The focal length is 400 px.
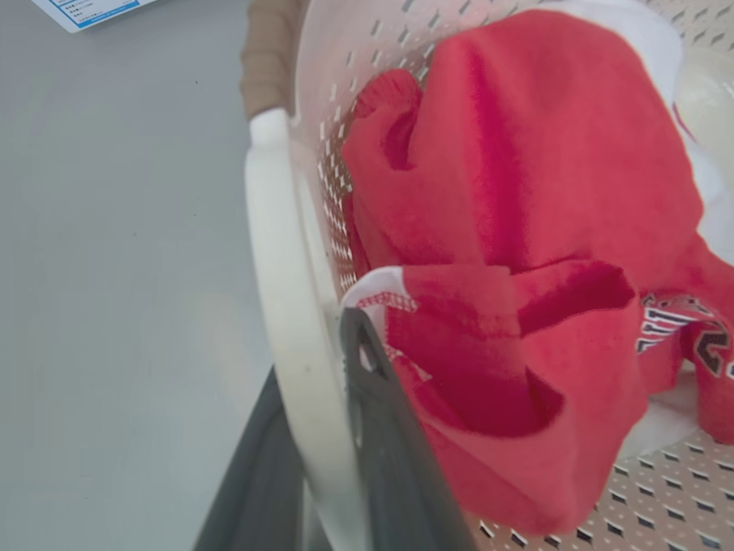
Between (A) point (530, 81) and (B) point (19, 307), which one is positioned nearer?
(A) point (530, 81)

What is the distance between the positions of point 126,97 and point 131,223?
0.135m

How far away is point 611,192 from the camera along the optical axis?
13.2 cm

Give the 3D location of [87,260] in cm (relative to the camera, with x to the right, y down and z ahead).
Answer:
(-29.2, -1.5, 39.2)

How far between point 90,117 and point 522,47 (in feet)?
1.461

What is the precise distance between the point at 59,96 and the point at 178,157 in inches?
5.82

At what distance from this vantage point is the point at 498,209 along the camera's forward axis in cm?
12.6

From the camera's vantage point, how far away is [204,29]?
15.49 inches

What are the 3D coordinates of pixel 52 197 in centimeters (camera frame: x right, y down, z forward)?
(-33.6, -8.3, 39.1)

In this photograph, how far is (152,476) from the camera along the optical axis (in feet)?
1.088

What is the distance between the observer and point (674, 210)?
143mm

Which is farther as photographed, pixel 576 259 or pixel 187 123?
pixel 187 123

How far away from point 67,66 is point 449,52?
1.511ft

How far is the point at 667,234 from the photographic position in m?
0.144

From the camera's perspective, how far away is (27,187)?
389 millimetres

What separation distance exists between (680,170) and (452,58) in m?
0.089

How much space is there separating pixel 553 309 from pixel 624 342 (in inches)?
0.96

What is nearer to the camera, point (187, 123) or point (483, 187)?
point (483, 187)

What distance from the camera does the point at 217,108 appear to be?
396 millimetres

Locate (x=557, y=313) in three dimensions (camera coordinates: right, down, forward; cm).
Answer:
(5.8, 1.2, 12.7)

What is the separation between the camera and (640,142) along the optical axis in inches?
5.20
